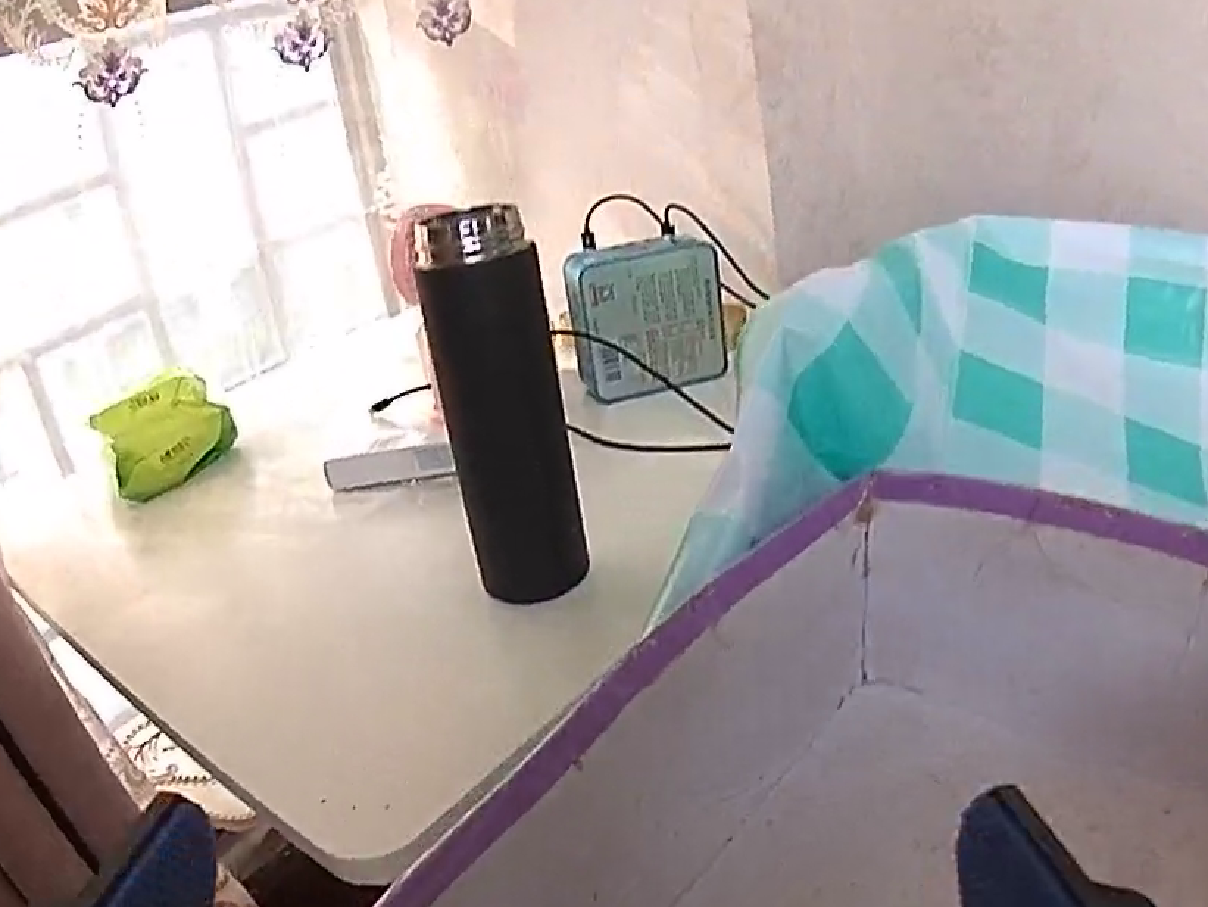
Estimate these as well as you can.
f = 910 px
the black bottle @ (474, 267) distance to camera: 42.6 cm.
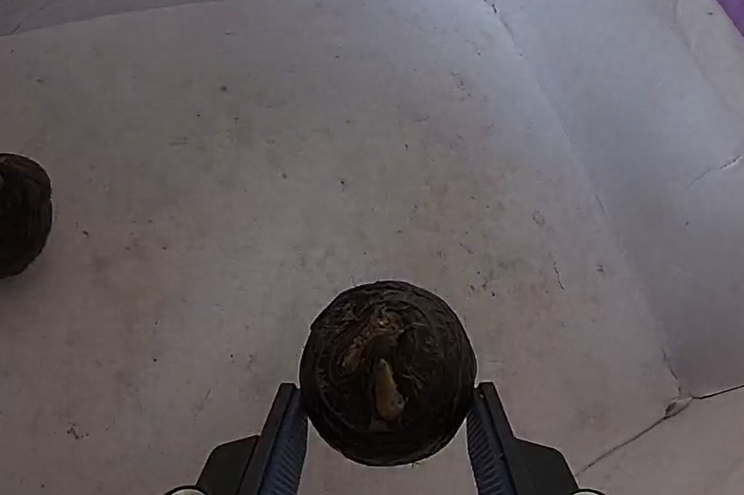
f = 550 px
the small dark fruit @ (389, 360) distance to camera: 10.8 cm.
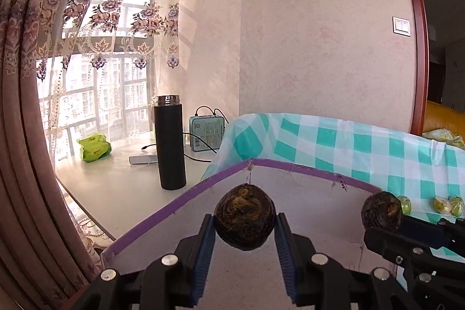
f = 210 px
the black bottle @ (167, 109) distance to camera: 41.3 cm.
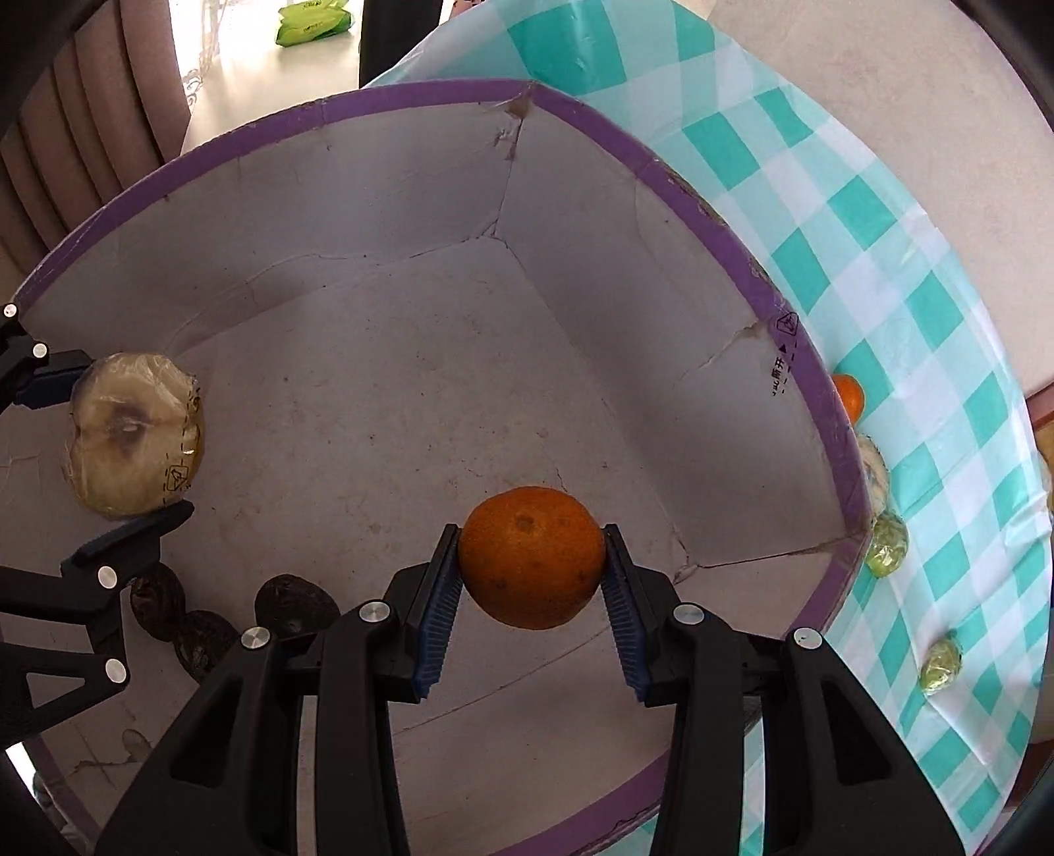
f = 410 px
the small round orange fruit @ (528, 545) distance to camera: 9.8 cm.
